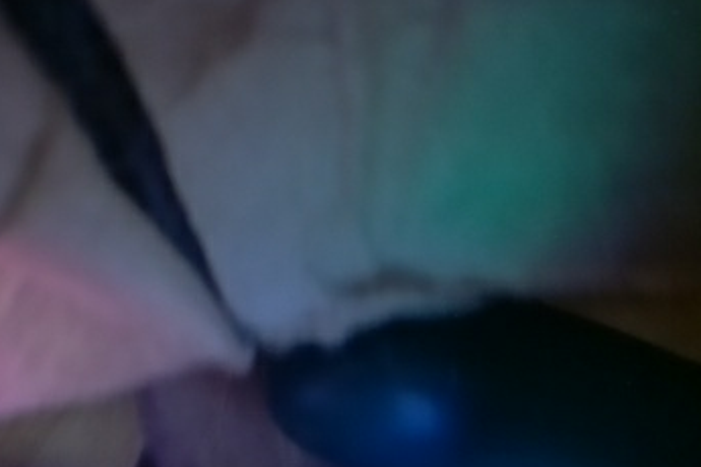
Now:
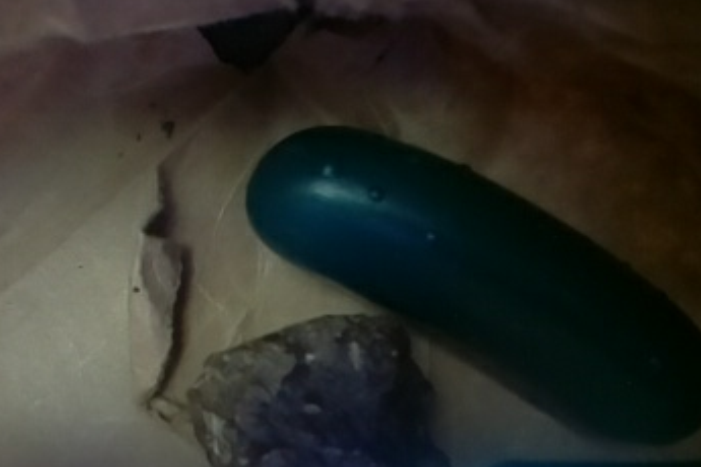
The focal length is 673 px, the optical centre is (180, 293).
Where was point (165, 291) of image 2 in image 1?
out of view
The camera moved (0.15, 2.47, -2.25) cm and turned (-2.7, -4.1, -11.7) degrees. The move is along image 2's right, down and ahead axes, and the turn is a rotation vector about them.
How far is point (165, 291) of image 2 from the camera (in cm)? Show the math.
Same point in image 1: out of view, so can't triangulate
Depth by eye ~ 10.1 cm
